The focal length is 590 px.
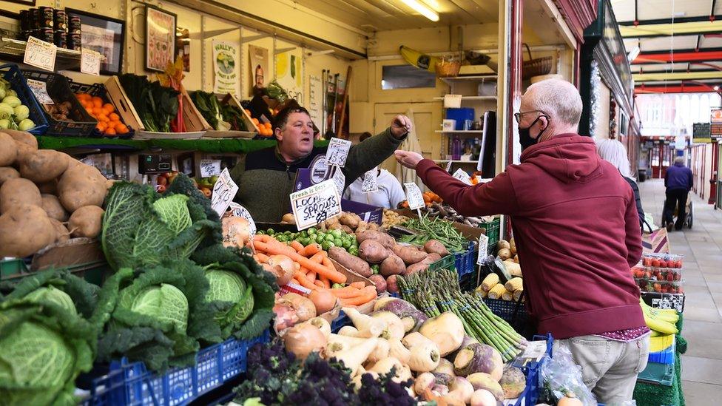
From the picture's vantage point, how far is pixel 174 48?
720 centimetres

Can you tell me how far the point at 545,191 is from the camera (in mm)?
2561

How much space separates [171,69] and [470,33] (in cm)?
608

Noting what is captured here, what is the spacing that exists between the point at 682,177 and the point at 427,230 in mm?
12538

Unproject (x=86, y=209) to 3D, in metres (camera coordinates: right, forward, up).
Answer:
(-0.83, 1.80, -0.02)

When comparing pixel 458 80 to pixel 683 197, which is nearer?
pixel 458 80

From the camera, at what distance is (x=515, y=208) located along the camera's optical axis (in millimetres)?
2639

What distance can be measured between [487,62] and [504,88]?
587 cm

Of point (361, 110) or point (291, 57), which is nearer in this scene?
point (291, 57)

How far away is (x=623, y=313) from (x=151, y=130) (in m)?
4.89

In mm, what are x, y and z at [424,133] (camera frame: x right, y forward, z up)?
(1228, 11383, 1335)

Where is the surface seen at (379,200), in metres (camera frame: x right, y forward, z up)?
(0.19, 6.04, 0.02)

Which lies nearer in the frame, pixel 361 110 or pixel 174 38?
pixel 174 38

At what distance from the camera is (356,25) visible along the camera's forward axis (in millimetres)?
10977

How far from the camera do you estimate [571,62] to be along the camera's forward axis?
929 centimetres

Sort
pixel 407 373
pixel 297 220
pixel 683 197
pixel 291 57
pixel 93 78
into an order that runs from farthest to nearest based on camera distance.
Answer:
pixel 683 197
pixel 291 57
pixel 93 78
pixel 297 220
pixel 407 373

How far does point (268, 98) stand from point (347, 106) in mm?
3374

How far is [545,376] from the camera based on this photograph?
2.42m

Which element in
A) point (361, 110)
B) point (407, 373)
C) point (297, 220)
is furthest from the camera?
point (361, 110)

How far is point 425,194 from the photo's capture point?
5832 mm

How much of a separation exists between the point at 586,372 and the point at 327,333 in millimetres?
1302

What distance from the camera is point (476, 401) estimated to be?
2004 mm

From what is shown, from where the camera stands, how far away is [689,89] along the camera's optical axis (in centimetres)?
3409
